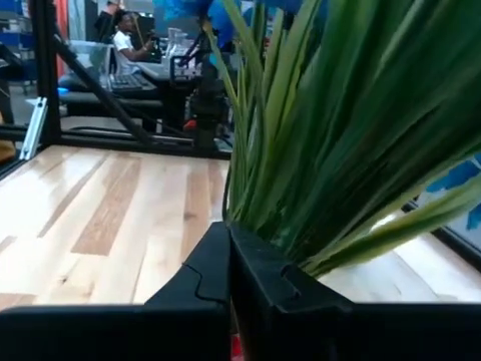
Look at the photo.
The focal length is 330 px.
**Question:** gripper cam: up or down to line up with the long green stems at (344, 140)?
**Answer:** up

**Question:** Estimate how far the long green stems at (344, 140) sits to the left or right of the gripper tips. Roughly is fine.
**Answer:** right: 3 centimeters

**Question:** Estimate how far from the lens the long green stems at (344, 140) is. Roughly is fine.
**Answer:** 10 centimeters

